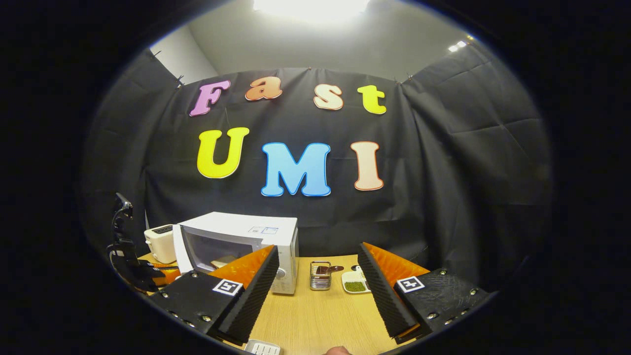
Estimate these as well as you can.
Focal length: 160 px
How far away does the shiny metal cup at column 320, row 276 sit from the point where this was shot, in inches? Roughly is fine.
It's roughly 16in from the lens.
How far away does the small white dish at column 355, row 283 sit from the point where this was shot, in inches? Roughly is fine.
It's roughly 17in from the lens.
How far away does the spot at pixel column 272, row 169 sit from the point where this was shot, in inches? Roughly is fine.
It's roughly 30in from the lens.
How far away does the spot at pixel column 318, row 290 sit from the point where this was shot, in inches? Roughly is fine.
It's roughly 16in from the lens.
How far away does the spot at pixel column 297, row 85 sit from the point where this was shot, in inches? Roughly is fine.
It's roughly 33in from the lens.
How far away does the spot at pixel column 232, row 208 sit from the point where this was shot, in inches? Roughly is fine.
It's roughly 28in from the lens.
